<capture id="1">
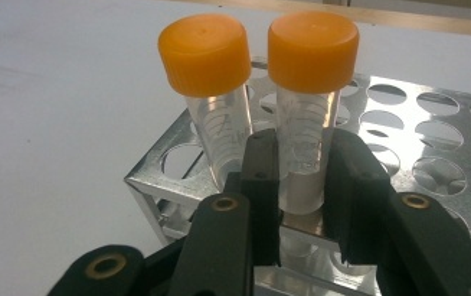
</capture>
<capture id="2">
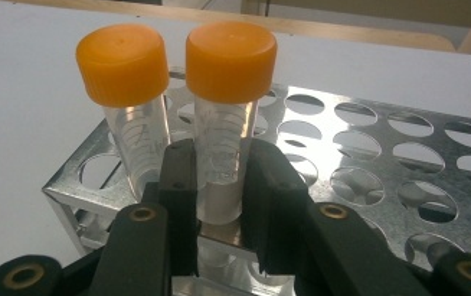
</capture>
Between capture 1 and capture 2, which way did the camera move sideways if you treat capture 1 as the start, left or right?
right
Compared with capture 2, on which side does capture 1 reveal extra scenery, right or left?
left
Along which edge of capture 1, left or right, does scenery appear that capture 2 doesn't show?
left
